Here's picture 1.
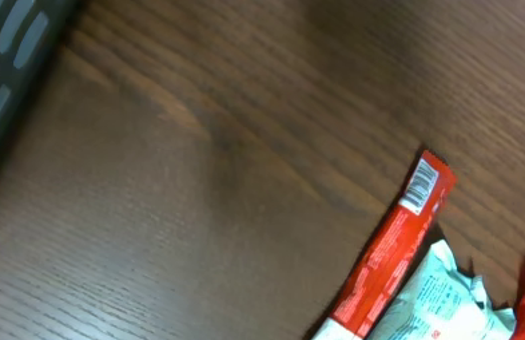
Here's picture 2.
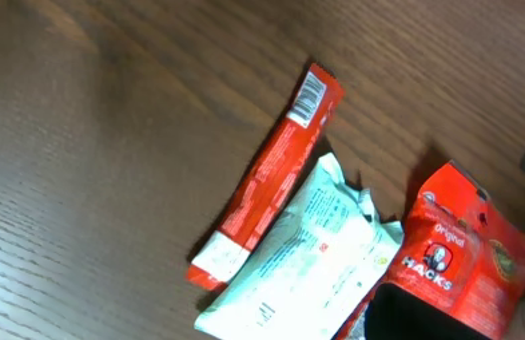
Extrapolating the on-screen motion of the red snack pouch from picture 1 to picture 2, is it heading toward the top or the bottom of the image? the top
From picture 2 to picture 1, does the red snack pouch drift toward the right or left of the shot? right
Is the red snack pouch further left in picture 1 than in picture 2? no
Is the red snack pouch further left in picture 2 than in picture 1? yes
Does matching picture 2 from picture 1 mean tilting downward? yes
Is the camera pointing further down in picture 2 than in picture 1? yes
